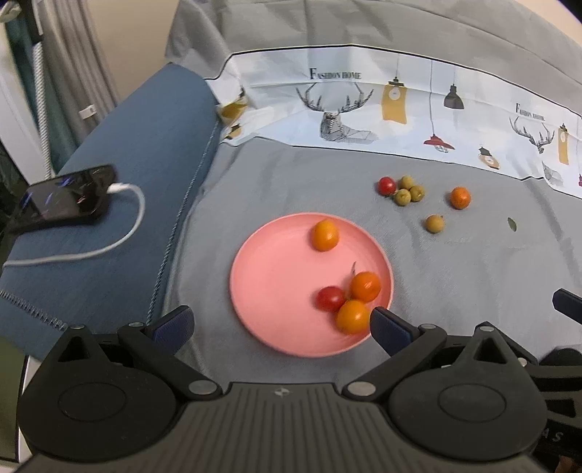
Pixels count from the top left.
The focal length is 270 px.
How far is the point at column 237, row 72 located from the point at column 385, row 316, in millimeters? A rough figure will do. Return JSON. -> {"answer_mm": 560}
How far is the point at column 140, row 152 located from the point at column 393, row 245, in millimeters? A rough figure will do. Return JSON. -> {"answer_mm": 371}
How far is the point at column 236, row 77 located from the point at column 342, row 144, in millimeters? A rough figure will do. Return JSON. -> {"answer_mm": 268}
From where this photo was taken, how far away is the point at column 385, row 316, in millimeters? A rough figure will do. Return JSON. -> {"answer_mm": 122}
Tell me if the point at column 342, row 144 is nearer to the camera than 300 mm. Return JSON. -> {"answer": false}
